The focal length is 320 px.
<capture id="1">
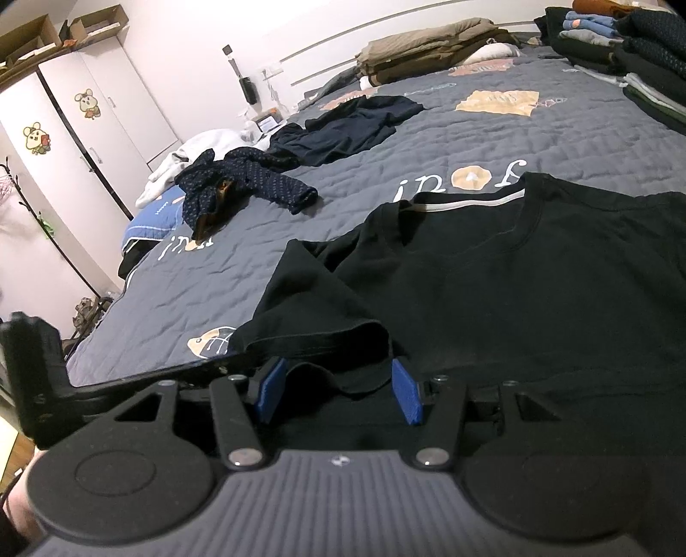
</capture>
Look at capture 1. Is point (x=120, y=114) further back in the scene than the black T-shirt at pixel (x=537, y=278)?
Yes
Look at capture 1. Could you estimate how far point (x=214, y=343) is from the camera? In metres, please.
0.362
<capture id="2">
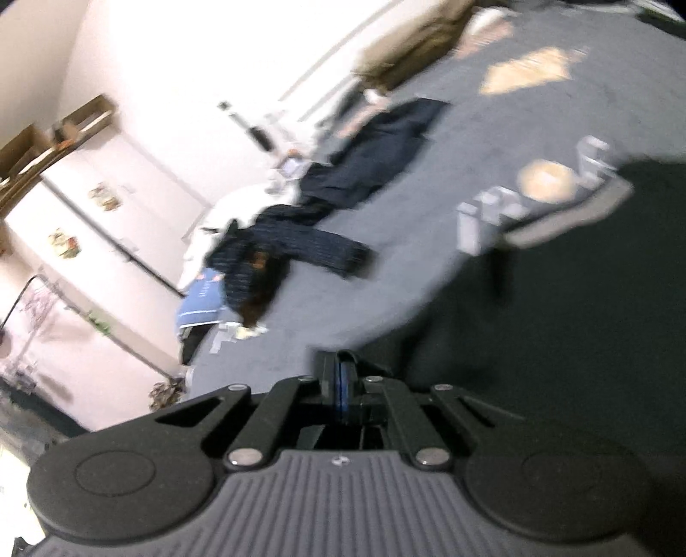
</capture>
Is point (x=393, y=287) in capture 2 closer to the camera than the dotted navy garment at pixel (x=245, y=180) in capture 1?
Yes
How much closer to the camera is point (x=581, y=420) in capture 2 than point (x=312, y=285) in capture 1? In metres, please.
0.160
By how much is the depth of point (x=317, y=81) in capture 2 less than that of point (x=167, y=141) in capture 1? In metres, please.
0.637
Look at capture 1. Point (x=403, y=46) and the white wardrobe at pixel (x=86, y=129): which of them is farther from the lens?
white wardrobe at pixel (x=86, y=129)
